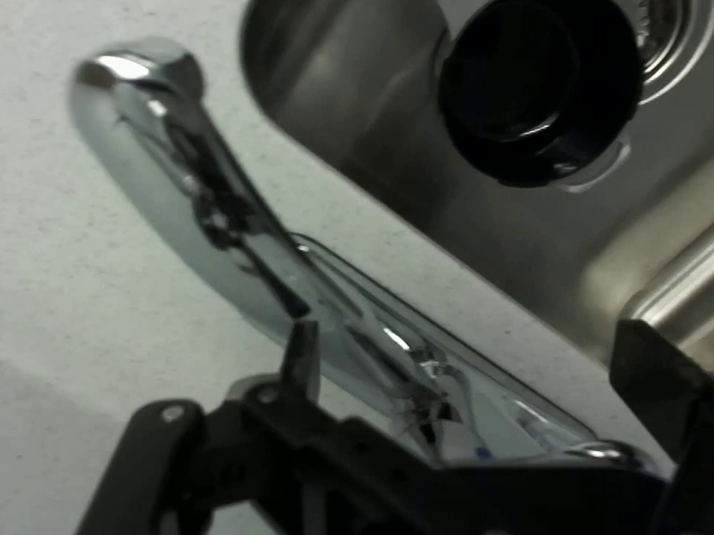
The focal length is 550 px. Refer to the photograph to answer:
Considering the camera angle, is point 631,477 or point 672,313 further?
point 672,313

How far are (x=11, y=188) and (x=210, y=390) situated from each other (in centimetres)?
15.0

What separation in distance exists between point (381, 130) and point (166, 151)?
296mm

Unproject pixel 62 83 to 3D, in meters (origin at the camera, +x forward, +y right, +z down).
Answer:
(0.252, -0.135, -0.085)

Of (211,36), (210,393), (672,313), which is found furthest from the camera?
(672,313)

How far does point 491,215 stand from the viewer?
0.427 m

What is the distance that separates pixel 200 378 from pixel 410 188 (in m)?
0.206

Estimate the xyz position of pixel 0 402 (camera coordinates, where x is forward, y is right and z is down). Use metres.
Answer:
(0.296, -0.193, 0.073)

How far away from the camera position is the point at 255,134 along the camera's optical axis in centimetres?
25.8

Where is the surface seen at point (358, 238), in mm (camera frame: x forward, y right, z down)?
(279, 1, -15)

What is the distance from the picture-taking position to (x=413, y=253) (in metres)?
0.281

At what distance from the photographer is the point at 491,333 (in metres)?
0.299

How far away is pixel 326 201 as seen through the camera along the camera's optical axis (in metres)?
0.271

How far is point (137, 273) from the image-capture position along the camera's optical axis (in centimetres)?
29.3

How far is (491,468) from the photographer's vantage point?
95 millimetres

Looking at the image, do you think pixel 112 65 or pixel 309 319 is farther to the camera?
pixel 309 319

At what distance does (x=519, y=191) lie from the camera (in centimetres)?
42.0

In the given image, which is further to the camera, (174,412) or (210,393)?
(210,393)

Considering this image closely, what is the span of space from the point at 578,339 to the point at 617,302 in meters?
0.044

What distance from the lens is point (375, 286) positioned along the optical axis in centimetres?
28.6

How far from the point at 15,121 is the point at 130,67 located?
0.193 m

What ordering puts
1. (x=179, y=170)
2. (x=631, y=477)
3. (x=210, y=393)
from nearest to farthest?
1. (x=631, y=477)
2. (x=179, y=170)
3. (x=210, y=393)

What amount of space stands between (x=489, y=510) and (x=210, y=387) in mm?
272
